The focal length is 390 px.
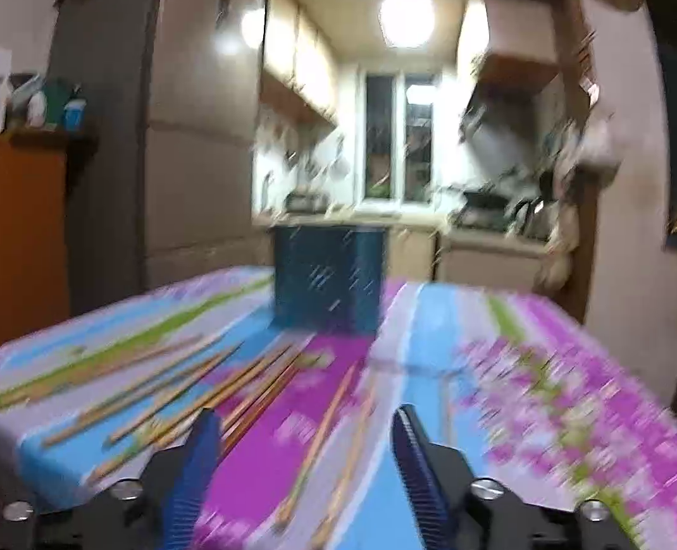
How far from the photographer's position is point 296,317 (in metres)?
0.498

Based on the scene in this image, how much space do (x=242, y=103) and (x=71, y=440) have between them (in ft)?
4.178

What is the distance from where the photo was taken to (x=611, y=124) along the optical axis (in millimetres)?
1125

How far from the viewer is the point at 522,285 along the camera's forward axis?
1.604 m

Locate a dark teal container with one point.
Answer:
(328, 278)

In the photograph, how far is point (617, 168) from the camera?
117.7 cm

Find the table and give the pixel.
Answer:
[622, 513]

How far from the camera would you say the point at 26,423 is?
21.9 cm

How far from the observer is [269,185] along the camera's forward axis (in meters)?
3.031

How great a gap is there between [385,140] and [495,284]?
2374 mm

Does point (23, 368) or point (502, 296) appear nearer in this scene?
point (23, 368)

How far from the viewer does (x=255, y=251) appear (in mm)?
1453

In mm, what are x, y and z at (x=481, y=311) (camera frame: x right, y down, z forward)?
(247, 58, 639)

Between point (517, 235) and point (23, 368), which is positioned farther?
point (517, 235)

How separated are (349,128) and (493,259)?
2.386 m

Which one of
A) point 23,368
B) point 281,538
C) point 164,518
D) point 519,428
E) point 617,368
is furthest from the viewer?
point 617,368

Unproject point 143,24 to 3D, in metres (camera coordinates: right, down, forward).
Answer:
(-0.517, -0.724, 0.828)

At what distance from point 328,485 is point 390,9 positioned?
292.8cm

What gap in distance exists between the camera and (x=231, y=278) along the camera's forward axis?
2.724 feet
